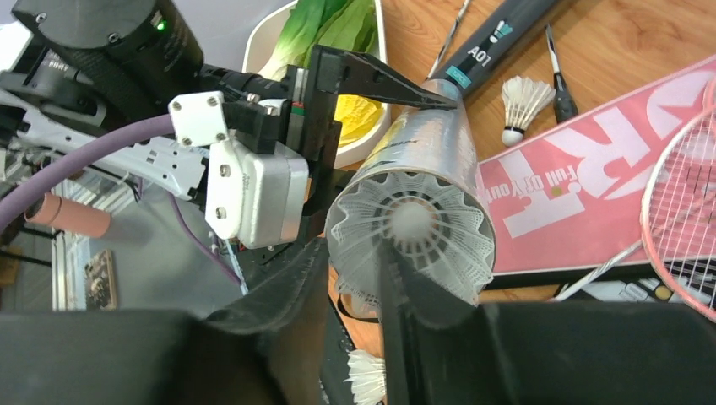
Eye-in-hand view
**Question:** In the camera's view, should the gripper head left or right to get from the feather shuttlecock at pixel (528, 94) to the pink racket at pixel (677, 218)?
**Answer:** right

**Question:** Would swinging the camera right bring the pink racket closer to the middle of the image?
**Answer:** yes

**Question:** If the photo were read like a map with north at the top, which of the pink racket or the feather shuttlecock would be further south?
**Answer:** the pink racket

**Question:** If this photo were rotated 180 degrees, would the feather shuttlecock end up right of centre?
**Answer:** no

